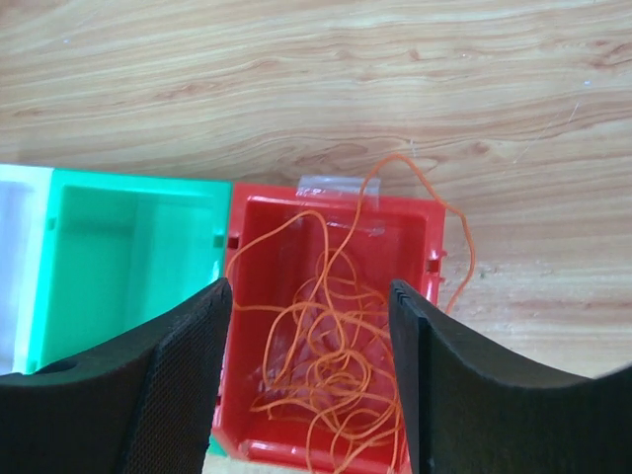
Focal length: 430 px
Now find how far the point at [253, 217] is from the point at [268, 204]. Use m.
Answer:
About 0.012 metres.
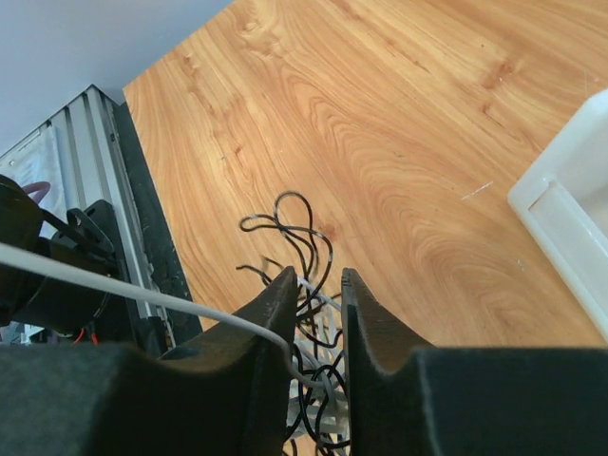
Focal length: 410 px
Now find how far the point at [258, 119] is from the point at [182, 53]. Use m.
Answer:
About 0.179 metres.
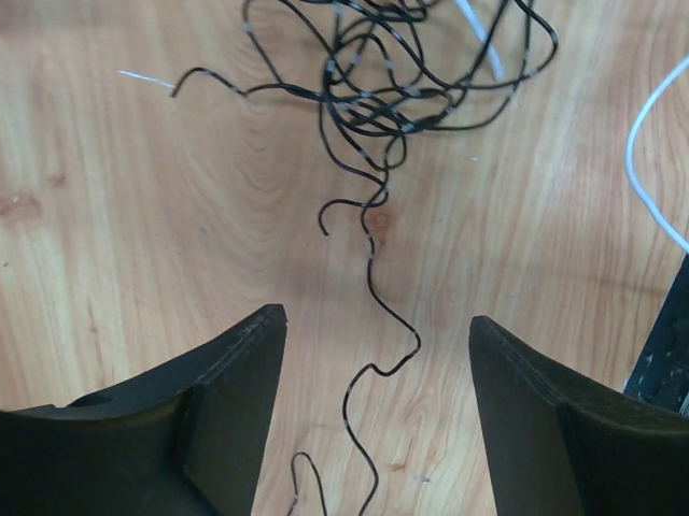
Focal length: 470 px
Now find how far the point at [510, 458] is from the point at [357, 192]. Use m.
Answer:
About 0.113 metres.
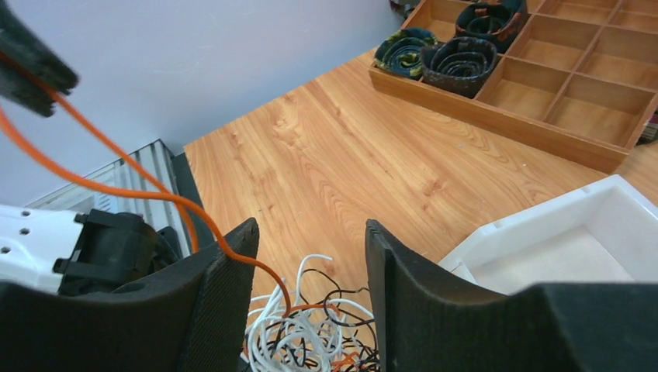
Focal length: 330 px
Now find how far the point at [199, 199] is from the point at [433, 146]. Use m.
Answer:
About 0.361 metres.
